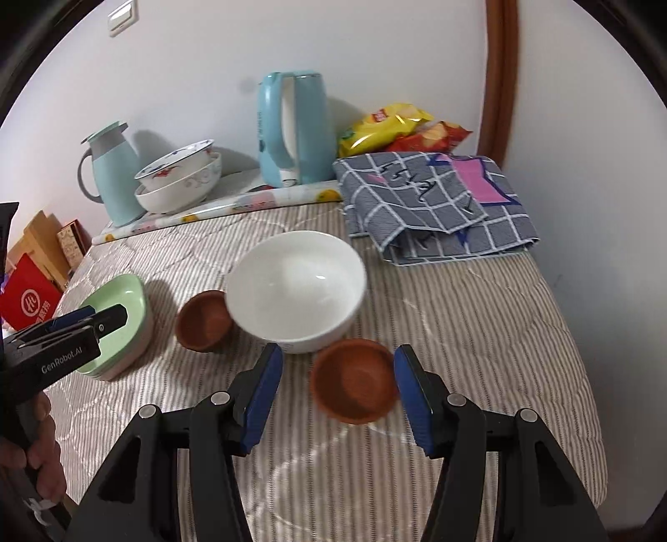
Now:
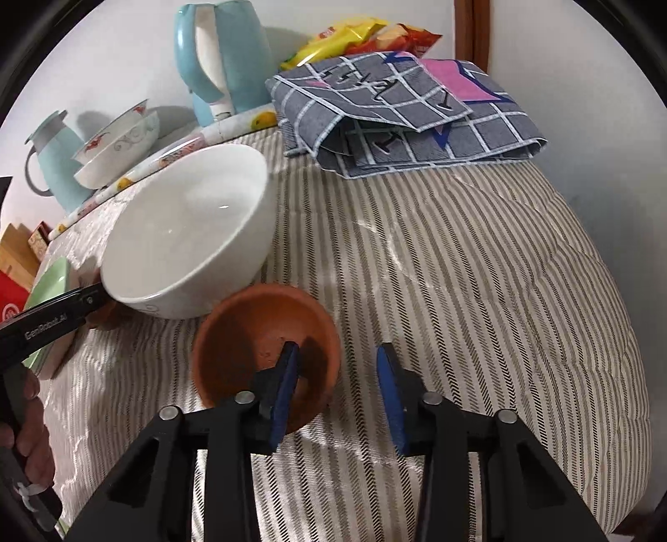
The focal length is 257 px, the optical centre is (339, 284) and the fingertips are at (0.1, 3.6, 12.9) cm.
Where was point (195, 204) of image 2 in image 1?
[293, 268]
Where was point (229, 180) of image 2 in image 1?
[323, 258]
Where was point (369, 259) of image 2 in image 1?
[411, 326]
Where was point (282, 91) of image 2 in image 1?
[350, 182]
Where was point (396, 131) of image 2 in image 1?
[432, 230]
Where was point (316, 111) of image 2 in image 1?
[383, 215]
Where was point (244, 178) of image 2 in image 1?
[337, 261]
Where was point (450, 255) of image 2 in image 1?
[459, 325]
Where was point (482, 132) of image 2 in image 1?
[492, 232]
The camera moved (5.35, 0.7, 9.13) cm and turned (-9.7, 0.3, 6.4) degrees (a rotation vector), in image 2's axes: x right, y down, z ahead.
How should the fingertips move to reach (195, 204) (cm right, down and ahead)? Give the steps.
Match in image 1: (293, 268)
Lens distortion: too large to triangulate
Depth ≈ 16.4 cm
Right of the camera ≈ -10.8 cm
Down from the camera ≈ -6.0 cm
Offset = (right, down, depth) - fingertips = (-10.8, -6.0, 16.4) - (0.1, 3.6, 12.9) = (-10.9, -9.6, 3.5) cm
Is that point where the fingertips would close? no
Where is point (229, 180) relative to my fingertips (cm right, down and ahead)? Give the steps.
Match in image 1: (323, 258)
Lens distortion: too large to triangulate
Depth ≈ 15.6 cm
Right of the camera ≈ -7.6 cm
Down from the camera ≈ -7.2 cm
Offset = (right, down, depth) - fingertips = (-7.6, -7.2, 15.6) - (0.1, 3.6, 12.9) = (-7.7, -10.8, 2.7) cm
Is that point where the fingertips would close? no
